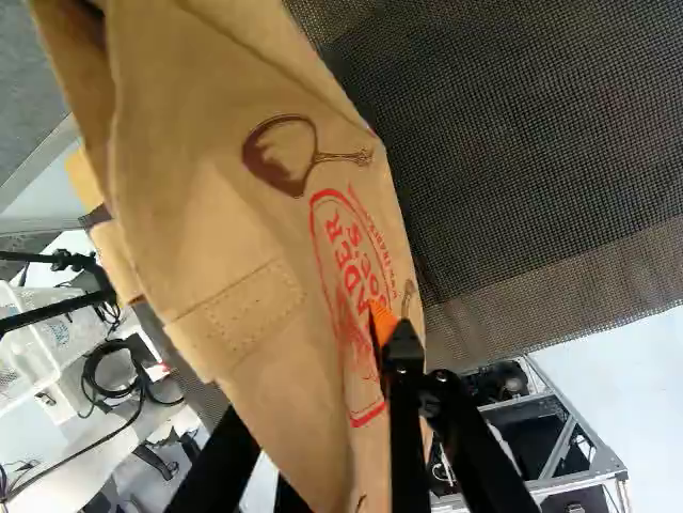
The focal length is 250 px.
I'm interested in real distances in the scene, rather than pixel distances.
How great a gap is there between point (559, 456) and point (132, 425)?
1046 mm

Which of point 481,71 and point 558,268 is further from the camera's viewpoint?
point 558,268

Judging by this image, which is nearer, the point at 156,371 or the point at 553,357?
the point at 156,371

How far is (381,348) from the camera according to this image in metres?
0.140

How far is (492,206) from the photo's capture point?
1.135 ft

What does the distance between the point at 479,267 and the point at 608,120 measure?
23.1 centimetres

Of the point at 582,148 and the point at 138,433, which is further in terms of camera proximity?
the point at 138,433

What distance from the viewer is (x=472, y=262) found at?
36.7 cm

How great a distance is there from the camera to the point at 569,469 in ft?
1.827

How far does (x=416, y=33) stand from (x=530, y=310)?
0.403 meters

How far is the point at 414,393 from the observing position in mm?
116

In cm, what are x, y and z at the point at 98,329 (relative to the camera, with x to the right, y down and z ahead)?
(-58.9, 14.9, 58.0)

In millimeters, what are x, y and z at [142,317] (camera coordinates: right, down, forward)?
(-413, 103, 497)

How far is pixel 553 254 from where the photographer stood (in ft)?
1.130

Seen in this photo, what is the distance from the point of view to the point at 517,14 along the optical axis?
0.293m

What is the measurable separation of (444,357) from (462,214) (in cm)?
22.5

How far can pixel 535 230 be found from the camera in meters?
0.342
